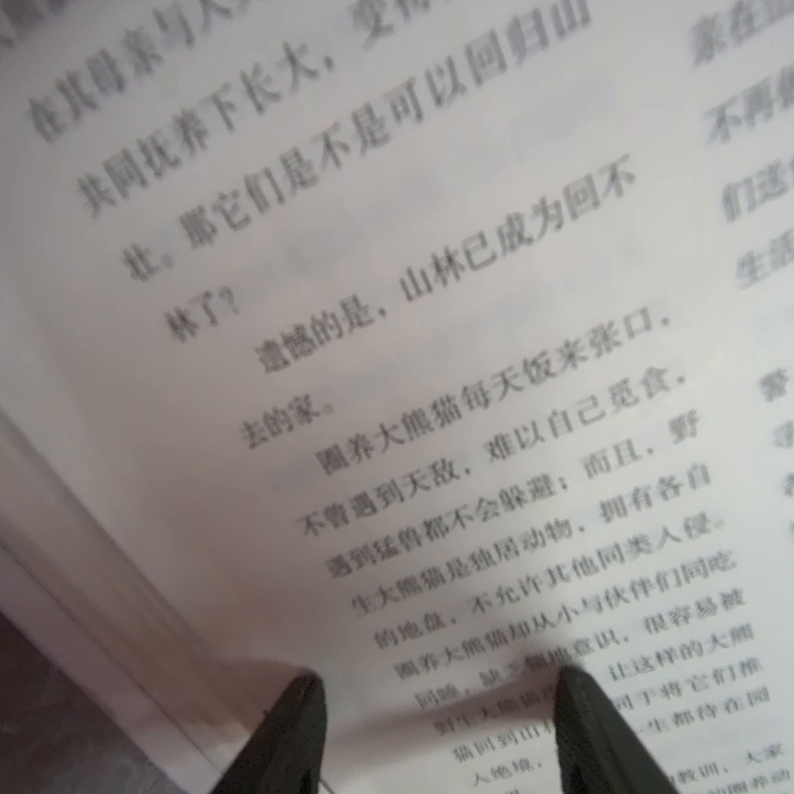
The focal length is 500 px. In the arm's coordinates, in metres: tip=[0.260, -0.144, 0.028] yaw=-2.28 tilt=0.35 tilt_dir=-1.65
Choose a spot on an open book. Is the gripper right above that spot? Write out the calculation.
Open book: at (504, 355)
Where the gripper would land: (442, 696)
Error right in the picture: about 0.005 m
Error up in the picture: about 0.062 m
Picture right, in the arm's axes = (cos(yaw), sin(yaw)) = (cos(-2.28), sin(-2.28)) = (-0.651, -0.759)
Picture up, in the arm's axes = (-sin(yaw), cos(yaw)) = (0.759, -0.651)
Move = error right * picture right + error up * picture up = 0.005 * (-0.651, -0.759) + 0.062 * (0.759, -0.651) = (0.044, -0.044) m
Goal = tip + move = (0.260, -0.144) + (0.044, -0.044) = (0.304, -0.188) m
Length of the move = sqrt(0.044^2 + (-0.044)^2) = 0.062 m
Lined up (within 0.02 m)? 0.062 >= 0.02, so no
